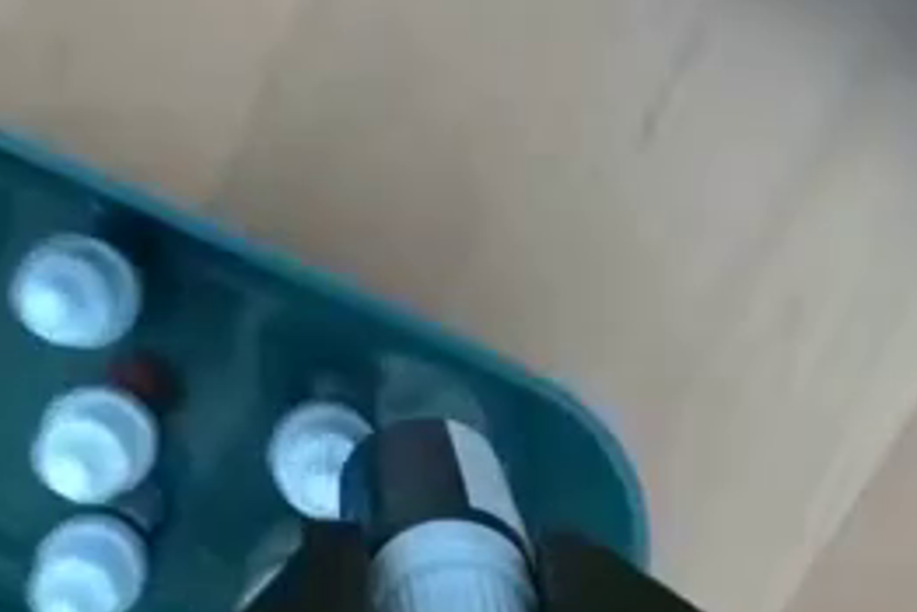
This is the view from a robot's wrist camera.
Relative to the camera, the tiny white-capped bottle located at column 89, row 445 sits at a depth of 181 millimetres.
In camera coordinates, the small white-capped bottle located at column 71, row 288 has a depth of 175 millimetres.
The estimated width of the tiny white-capped bottle located at column 89, row 445 is 20 millimetres.
From the image, the width of the small white-capped bottle located at column 71, row 288 is estimated at 20 millimetres.
